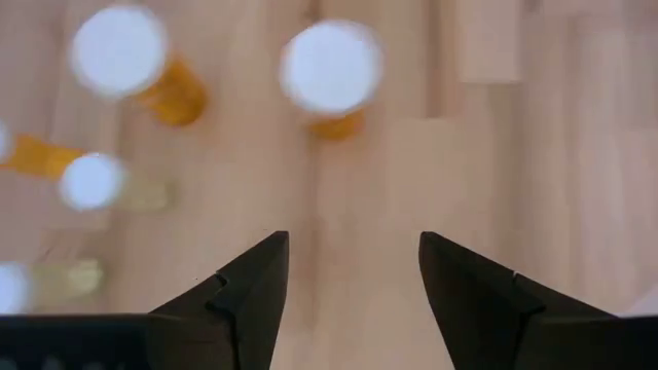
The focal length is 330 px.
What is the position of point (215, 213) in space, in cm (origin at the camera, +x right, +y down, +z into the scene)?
(-7.4, 1.7, 21.7)

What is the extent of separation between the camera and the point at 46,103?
23.0cm

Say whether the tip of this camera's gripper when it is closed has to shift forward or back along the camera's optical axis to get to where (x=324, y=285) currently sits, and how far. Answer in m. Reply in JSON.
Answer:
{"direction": "forward", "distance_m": 0.096}

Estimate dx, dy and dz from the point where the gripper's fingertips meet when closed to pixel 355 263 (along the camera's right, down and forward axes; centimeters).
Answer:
(0.6, 3.0, 9.9)

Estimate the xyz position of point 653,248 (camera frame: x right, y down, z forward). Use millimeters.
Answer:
(201, 38, 205)

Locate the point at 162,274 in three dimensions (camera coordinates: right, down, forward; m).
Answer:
(-0.105, 0.056, 0.210)

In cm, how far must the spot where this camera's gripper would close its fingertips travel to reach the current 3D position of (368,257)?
10.4

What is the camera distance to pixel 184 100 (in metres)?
0.199

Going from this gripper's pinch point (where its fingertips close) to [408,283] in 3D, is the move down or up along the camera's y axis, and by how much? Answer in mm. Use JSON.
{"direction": "down", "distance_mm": 41}

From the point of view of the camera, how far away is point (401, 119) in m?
0.222

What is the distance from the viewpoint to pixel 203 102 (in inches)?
8.68

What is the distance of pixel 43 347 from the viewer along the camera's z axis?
0.114 feet

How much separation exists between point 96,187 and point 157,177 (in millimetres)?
67

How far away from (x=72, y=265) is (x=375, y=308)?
187 millimetres

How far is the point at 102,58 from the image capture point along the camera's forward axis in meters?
0.162

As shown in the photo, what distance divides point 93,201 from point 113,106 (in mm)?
107

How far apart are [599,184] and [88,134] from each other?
13.29 inches

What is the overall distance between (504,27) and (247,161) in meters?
0.199

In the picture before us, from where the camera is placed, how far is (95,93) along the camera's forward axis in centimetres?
23.2

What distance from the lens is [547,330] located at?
0.054 metres

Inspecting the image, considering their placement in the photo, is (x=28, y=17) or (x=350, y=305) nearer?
(x=350, y=305)

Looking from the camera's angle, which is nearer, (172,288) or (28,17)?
(172,288)

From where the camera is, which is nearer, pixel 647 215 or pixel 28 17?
pixel 647 215

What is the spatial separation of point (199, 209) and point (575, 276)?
0.788ft

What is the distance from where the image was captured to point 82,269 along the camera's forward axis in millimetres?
202
